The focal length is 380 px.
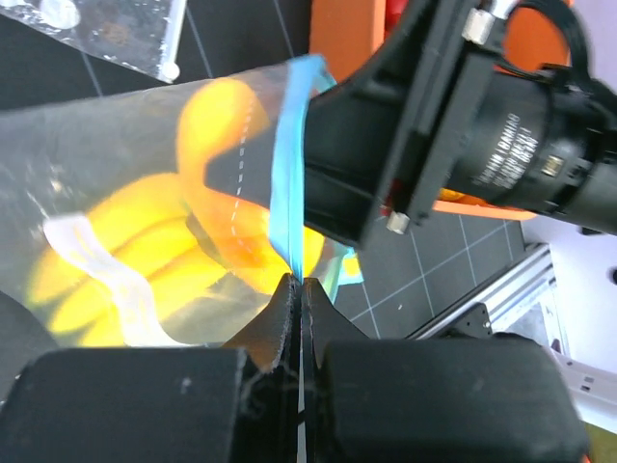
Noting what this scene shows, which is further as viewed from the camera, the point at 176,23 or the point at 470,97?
the point at 176,23

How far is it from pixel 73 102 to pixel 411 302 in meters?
0.473

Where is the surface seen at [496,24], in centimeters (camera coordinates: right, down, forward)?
(6.2, -6.9, 12.3)

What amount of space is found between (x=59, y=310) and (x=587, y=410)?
51.2 centimetres

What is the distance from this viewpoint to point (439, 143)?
0.146 metres

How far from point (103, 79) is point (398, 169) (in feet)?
1.035

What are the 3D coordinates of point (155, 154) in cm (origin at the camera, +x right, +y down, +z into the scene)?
(-14.8, -7.6, 36.4)

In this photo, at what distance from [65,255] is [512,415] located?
0.379m

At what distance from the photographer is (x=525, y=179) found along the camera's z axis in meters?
0.158

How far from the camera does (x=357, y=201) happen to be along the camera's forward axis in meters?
0.158

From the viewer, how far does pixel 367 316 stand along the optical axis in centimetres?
51.4

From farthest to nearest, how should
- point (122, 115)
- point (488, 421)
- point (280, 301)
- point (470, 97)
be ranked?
point (122, 115)
point (470, 97)
point (280, 301)
point (488, 421)

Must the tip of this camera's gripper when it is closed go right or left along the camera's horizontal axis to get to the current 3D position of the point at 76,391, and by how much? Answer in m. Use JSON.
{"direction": "left", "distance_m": 0.016}

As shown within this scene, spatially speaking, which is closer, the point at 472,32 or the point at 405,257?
the point at 472,32

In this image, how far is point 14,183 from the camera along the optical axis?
312mm

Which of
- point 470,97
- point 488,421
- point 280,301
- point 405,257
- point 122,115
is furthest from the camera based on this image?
point 405,257

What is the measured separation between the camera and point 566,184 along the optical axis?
15.7 centimetres

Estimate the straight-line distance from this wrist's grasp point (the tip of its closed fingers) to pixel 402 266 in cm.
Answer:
41.5

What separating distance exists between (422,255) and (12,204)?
1.597 feet

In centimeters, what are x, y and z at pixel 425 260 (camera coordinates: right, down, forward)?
(17.3, 4.1, 56.3)

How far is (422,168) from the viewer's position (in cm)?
15.4

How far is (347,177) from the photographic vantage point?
0.520 ft

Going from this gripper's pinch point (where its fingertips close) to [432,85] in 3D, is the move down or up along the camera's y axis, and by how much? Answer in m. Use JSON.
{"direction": "up", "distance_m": 0.069}

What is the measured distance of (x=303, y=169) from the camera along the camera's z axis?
0.531ft

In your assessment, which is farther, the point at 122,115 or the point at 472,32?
the point at 122,115

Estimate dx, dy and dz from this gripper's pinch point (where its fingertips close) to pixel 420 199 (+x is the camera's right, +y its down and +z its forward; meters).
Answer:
(0.050, -0.033, 0.010)
